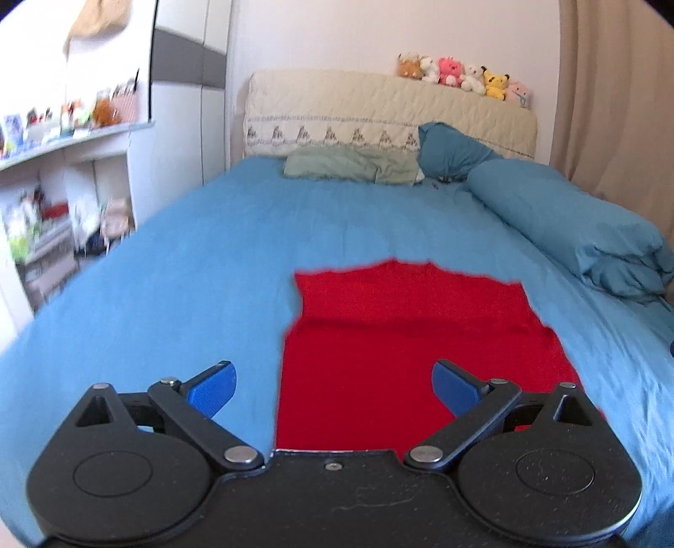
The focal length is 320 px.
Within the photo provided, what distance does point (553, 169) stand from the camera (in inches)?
45.80

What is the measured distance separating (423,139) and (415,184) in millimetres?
428

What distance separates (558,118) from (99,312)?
1942 millimetres

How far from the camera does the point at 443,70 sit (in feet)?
4.748

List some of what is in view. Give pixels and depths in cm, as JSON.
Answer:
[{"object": "blue bed sheet", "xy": [189, 252], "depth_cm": 63.5}, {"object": "green pillow", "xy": [349, 165], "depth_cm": 136.8}, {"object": "blue pillow", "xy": [450, 147], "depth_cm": 148.7}, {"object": "headboard", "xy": [379, 110], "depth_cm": 157.1}, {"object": "small red knitted garment", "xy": [404, 337], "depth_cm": 43.4}]

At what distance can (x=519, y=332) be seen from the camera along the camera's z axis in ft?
1.494

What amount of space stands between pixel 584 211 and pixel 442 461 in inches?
36.89

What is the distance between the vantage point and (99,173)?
0.988m

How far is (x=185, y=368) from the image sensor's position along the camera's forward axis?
36.2 cm

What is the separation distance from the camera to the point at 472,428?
0.069 metres

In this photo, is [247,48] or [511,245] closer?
[511,245]

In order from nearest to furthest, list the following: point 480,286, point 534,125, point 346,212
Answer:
1. point 480,286
2. point 346,212
3. point 534,125

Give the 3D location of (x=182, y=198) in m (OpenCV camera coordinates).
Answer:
(-0.506, -0.320, 0.943)

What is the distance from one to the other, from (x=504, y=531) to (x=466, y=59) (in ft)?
7.187

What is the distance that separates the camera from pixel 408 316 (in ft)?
1.575

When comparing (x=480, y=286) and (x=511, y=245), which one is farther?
(x=511, y=245)

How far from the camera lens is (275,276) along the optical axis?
1.914 feet

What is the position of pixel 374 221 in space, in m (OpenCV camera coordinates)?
(0.123, -0.208, 0.889)
